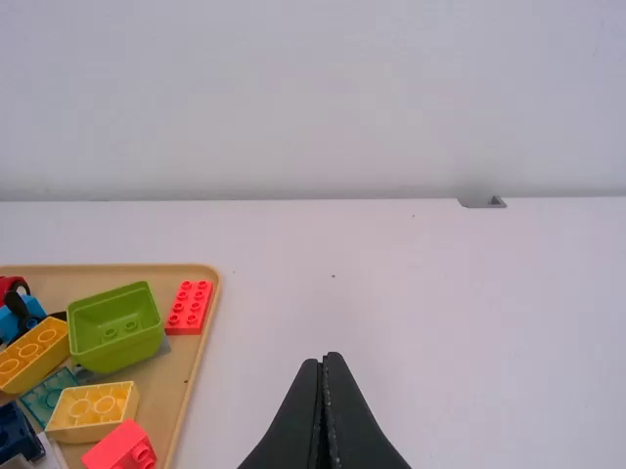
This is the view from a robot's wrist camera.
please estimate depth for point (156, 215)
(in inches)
20.6 in
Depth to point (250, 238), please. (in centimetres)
47.8 cm
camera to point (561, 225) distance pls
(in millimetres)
510 mm
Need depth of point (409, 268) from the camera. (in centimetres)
43.1 cm
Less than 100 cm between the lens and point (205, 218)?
yes
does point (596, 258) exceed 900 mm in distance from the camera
no
